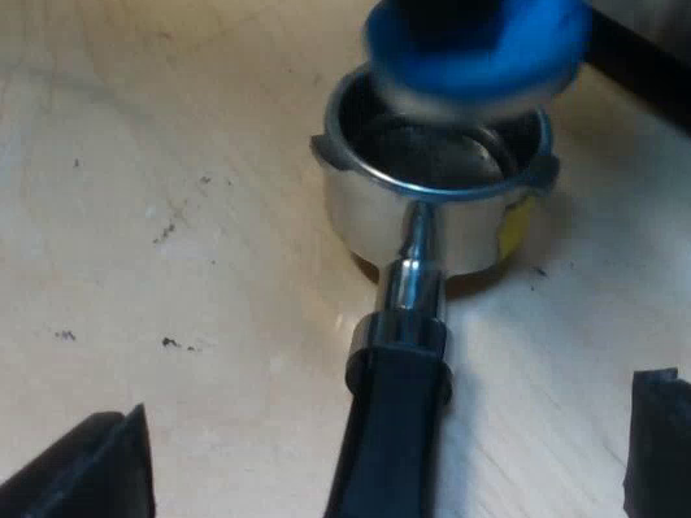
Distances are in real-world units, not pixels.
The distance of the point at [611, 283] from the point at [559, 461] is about 2.3 in.
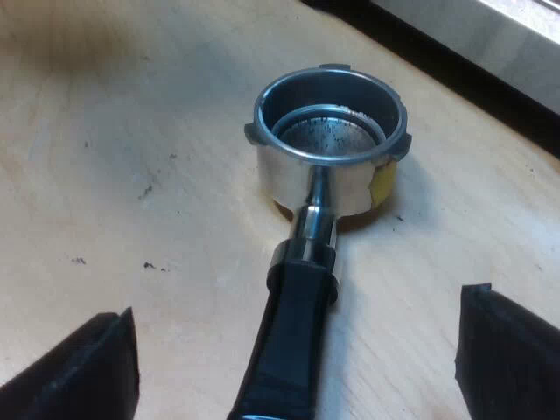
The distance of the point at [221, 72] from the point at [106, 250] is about 4.6 in.
